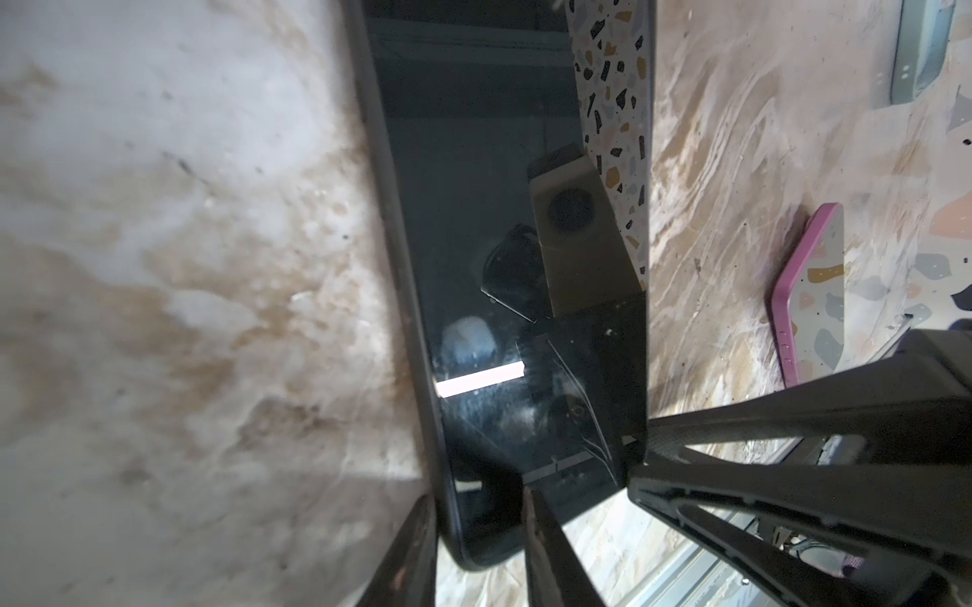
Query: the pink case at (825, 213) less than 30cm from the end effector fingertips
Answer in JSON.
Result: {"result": true}
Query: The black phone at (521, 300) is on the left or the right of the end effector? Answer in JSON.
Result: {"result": "right"}
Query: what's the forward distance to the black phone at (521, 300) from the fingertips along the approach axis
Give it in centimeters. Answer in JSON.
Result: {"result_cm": 2.1}
